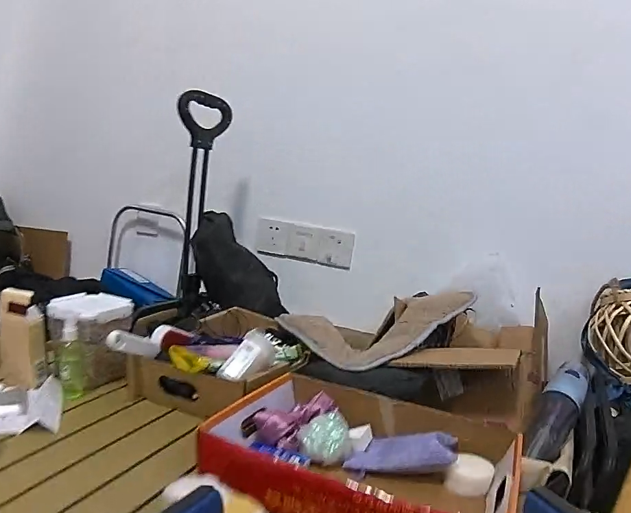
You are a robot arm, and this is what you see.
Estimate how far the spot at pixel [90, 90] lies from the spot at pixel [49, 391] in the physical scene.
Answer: ~119.1 cm.
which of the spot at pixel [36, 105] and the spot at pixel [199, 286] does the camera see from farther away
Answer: The spot at pixel [36, 105].
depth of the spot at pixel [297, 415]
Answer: ~61.6 cm.
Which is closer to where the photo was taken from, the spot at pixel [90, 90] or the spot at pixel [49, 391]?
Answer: The spot at pixel [49, 391].
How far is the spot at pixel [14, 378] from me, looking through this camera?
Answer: ~68.8 cm.
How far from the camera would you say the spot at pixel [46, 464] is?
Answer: ~49.4 cm.
